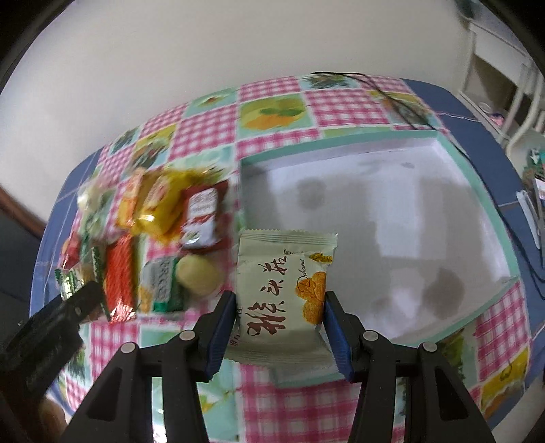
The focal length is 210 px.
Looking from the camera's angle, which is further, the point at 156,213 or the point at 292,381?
the point at 156,213

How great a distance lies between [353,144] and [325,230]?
12.0cm

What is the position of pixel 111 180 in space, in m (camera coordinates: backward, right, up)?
(-0.320, -0.341, 0.122)

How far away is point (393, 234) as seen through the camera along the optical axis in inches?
7.42

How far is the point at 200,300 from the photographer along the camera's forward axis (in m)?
0.197

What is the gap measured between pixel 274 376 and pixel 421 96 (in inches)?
21.33

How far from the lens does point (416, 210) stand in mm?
194

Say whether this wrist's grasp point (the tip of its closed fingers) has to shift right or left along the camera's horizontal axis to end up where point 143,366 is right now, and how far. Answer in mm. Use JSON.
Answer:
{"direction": "left", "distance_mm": 53}

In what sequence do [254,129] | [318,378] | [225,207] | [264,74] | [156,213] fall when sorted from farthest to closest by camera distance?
[264,74] > [254,129] > [225,207] > [156,213] > [318,378]

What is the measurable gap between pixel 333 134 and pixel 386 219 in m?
0.146

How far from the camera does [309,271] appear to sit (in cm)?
11.5

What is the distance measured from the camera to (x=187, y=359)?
6.3 cm

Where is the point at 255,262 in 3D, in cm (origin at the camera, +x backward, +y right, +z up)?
(-12.1, -1.2, -1.3)

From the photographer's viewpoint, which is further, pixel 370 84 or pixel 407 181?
pixel 370 84

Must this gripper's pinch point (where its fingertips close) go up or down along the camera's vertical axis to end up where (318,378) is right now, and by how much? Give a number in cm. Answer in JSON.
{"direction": "down", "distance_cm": 6.7}

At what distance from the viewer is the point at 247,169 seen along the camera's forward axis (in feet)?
0.770

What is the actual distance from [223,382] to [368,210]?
0.224 meters

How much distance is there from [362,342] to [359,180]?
0.641ft

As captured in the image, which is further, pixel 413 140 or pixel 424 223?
pixel 413 140

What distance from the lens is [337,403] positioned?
0.133 m

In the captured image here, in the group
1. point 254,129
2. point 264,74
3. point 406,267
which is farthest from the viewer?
point 264,74

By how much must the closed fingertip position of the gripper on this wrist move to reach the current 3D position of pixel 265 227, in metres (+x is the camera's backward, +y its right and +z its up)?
(-0.085, -0.012, 0.050)

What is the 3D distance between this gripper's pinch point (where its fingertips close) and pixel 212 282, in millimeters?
87

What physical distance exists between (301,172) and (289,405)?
243mm

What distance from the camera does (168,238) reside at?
0.227m

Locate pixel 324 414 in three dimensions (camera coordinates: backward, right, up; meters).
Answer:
(-0.129, 0.041, -0.149)

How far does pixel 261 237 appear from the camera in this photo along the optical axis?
0.129m
